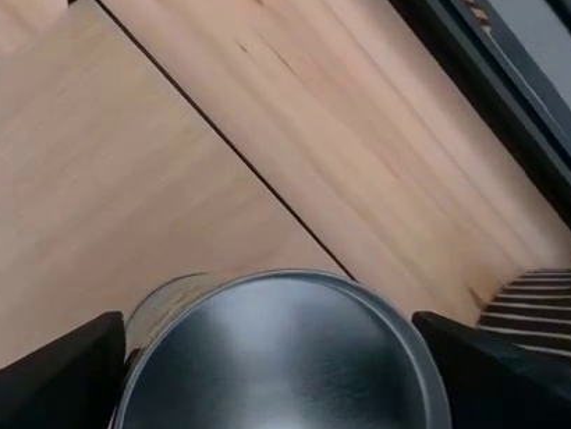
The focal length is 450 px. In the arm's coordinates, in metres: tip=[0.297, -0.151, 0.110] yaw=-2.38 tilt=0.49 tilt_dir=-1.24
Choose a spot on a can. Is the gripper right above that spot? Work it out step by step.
Can: pixel (283, 406)
Spot straight below the gripper: (276, 327)
Offset right in the picture ~ -0.004 m
Offset up in the picture ~ -0.014 m
Picture right, in the arm's axes = (cos(yaw), sin(yaw)) = (cos(-2.38), sin(-2.38)) = (-0.724, -0.690)
Picture up, in the arm's axes = (-sin(yaw), cos(yaw)) = (0.690, -0.724)
Move = offset right * picture right + offset up * picture up = -0.004 * (-0.724, -0.690) + (-0.014) * (0.690, -0.724) = (-0.007, 0.013) m
Target = tip + move = (0.297, -0.151) + (-0.007, 0.013) = (0.290, -0.138) m
Length of the move = sqrt((-0.007)**2 + 0.013**2) = 0.015 m
Lined up (within 0.02 m)? 0.015 < 0.02, so yes
